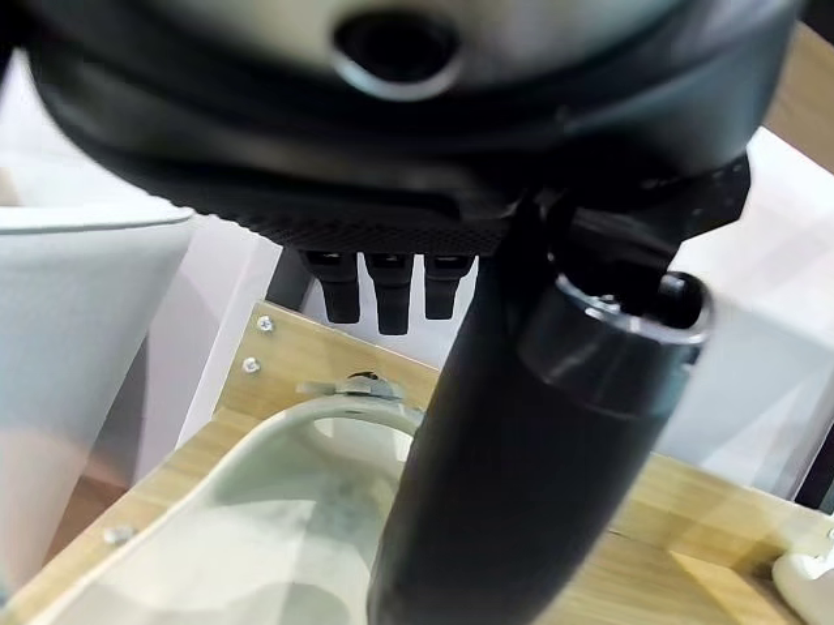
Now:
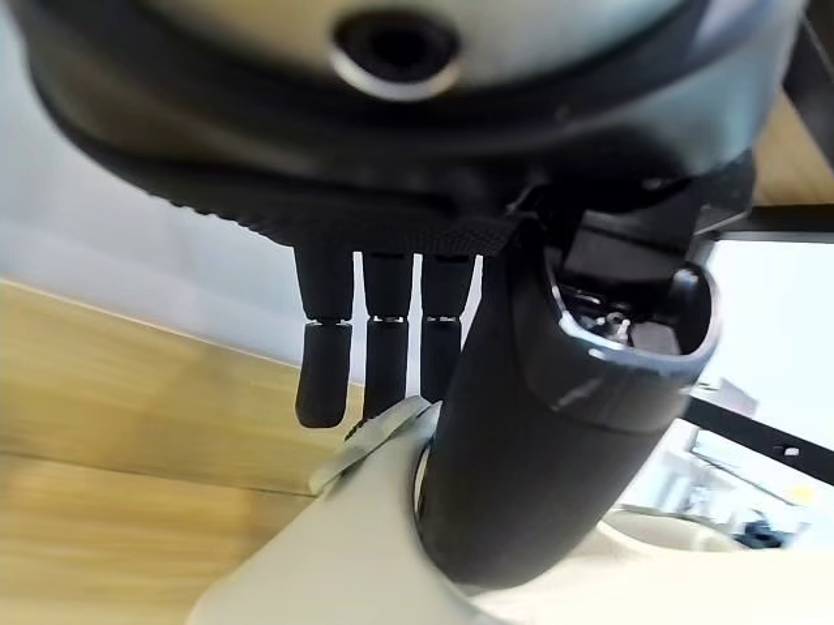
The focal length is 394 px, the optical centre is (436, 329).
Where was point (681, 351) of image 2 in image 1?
on the gripper
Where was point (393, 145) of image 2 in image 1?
on the gripper
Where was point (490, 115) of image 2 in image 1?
on the gripper
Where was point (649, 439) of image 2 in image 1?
on the gripper
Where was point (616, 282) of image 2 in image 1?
on the gripper
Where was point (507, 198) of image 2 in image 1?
on the gripper
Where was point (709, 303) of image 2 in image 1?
on the gripper
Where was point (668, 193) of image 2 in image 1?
on the gripper
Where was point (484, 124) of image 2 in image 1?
on the gripper
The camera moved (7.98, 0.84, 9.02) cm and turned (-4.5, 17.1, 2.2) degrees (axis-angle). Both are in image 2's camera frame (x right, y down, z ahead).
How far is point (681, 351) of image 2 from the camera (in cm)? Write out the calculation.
Same point in image 1: it moves with the camera, so can't triangulate
Depth: about 5.9 cm
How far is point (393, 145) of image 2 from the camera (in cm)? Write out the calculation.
Same point in image 1: it moves with the camera, so can't triangulate
Depth: about 4.7 cm
